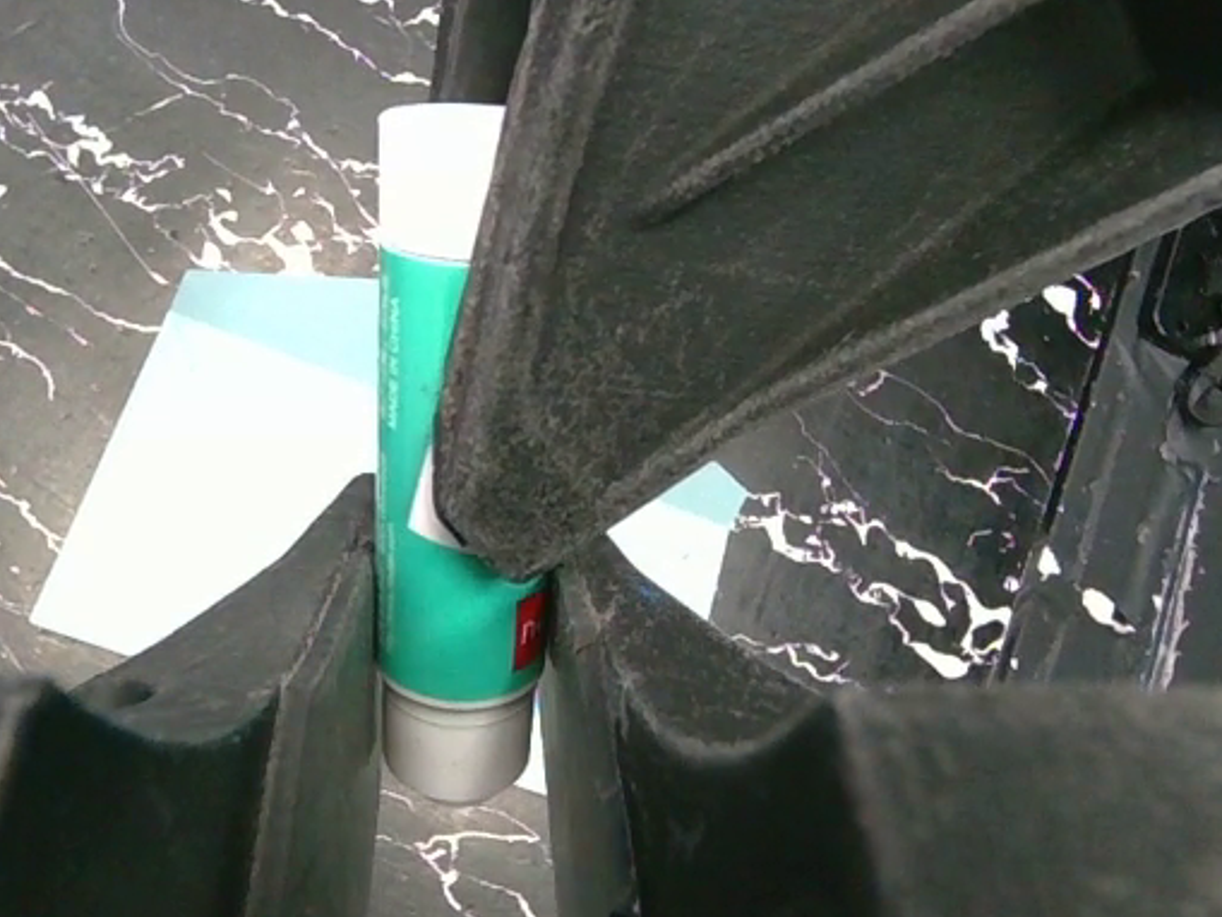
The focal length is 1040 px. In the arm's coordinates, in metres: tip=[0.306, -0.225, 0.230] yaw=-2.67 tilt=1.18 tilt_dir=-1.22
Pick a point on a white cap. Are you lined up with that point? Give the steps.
White cap: at (435, 135)
Where the gripper would land if it went straight down: (461, 495)
Error right in the picture ≈ -0.019 m
Error up in the picture ≈ 0.022 m
Picture right, in the arm's axes = (cos(yaw), sin(yaw)) = (cos(-2.67), sin(-2.67)) = (-0.891, -0.454)
Picture up, in the arm's axes = (-sin(yaw), cos(yaw)) = (0.454, -0.891)
Move = error right × picture right + error up × picture up = -0.019 × (-0.891, -0.454) + 0.022 × (0.454, -0.891) = (0.027, -0.011) m
Goal = tip + move = (0.306, -0.225) + (0.027, -0.011) = (0.333, -0.236) m
Distance to move = √(0.027² + (-0.011)²) = 0.029 m
Lined up (within 0.02 m)? 0.029 ≥ 0.02, so no
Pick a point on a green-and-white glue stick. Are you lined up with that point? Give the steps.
Green-and-white glue stick: at (464, 615)
Where the gripper would land if it went straight down: (461, 495)
Error right in the picture ≈ -0.011 m
Error up in the picture ≈ -0.019 m
Picture right, in the arm's axes = (cos(yaw), sin(yaw)) = (cos(-2.67), sin(-2.67)) = (-0.891, -0.454)
Picture up, in the arm's axes = (-sin(yaw), cos(yaw)) = (0.454, -0.891)
Move = error right × picture right + error up × picture up = -0.011 × (-0.891, -0.454) + (-0.019) × (0.454, -0.891) = (0.001, 0.022) m
Goal = tip + move = (0.306, -0.225) + (0.001, 0.022) = (0.307, -0.203) m
Distance to move = √(0.001² + 0.022²) = 0.022 m
Lined up (within 0.02 m)? 0.022 ≥ 0.02, so no
